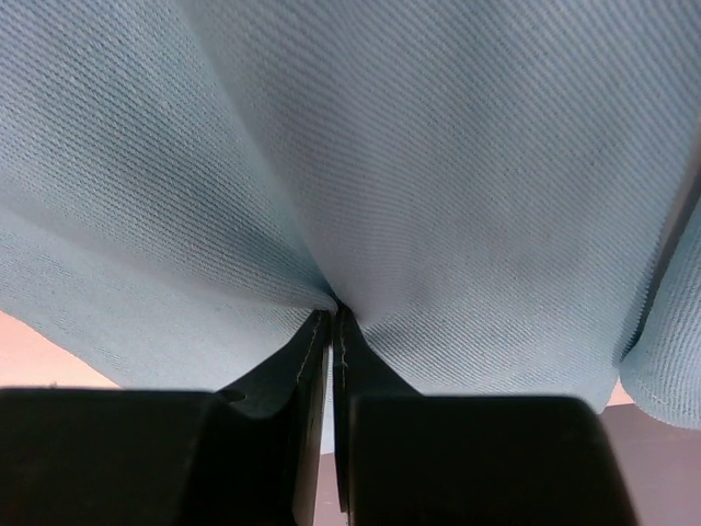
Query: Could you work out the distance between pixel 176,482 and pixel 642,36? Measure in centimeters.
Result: 11 centimeters
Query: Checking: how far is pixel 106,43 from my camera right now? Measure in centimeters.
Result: 9 centimeters
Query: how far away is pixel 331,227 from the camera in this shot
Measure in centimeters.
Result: 12 centimeters
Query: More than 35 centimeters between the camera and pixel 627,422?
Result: No
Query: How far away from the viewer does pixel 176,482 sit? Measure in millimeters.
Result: 29 millimeters
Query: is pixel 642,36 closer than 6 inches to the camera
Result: Yes
